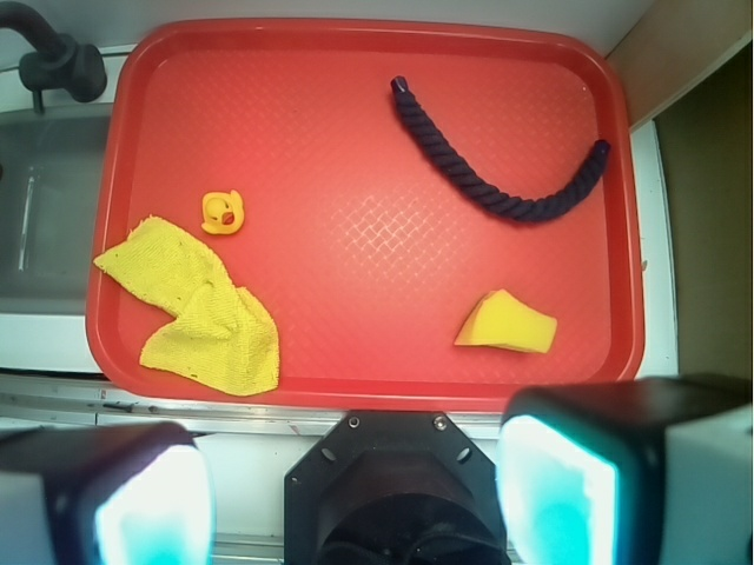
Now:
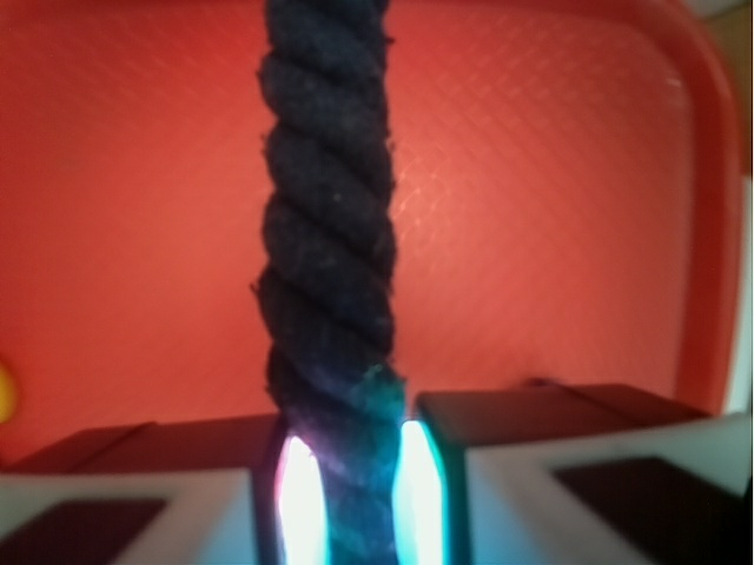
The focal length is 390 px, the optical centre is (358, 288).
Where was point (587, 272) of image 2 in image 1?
[549, 175]
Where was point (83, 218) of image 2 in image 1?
[299, 140]
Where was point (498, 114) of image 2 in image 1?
[497, 102]
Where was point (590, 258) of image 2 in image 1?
[549, 168]
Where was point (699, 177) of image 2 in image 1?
[603, 130]
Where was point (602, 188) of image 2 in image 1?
[551, 135]
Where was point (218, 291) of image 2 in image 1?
[364, 177]
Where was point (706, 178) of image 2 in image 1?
[606, 130]
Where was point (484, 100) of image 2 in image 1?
[490, 96]
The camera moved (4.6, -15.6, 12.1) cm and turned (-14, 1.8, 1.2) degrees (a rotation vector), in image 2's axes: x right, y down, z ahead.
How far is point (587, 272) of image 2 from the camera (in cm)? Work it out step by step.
Same point in image 1: (549, 175)
Lens distortion: small
Without the rotation = (549, 175) rotated by (14, -1.8, -1.2) degrees = (550, 60)
Shift in y = 60 − 272 = -212 px
Pixels from centre = 60 − 288 = -228 px
Depth = (focal length × move down − pixels from centre × move ahead) ÷ shift = (390 × (-15.6) − (-228) × 12.1) ÷ (-212) = (-6084 − (-2758.8)) ÷ (-212) = -3325.2 ÷ (-212) = 15.7 cm
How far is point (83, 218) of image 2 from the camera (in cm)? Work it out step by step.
Same point in image 1: (299, 140)
Lens distortion: too large to triangulate
Estimated depth ≈ 14.0 cm
